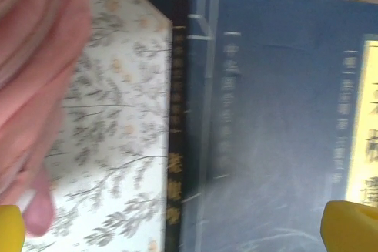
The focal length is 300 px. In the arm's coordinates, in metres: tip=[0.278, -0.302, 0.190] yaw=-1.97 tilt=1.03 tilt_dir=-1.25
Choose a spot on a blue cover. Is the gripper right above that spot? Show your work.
Blue cover: pixel (280, 154)
Going straight down, the gripper lands at: (16, 190)
Gap right in the picture ≈ 0.040 m
Gap up in the picture ≈ 0.019 m
Picture right, in the arm's axes = (cos(yaw), sin(yaw)) = (cos(-1.97), sin(-1.97)) = (-0.389, -0.921)
Picture up, in the arm's axes = (-sin(yaw), cos(yaw)) = (0.921, -0.389)
Move = gap right × picture right + gap up × picture up = 0.040 × (-0.389, -0.921) + 0.019 × (0.921, -0.389) = (0.002, -0.044) m
Goal = tip + move = (0.278, -0.302) + (0.002, -0.044) = (0.280, -0.346) m
Distance to move = √(0.002² + (-0.044)²) = 0.044 m
Lined up (within 0.02 m)? 0.044 ≥ 0.02, so no
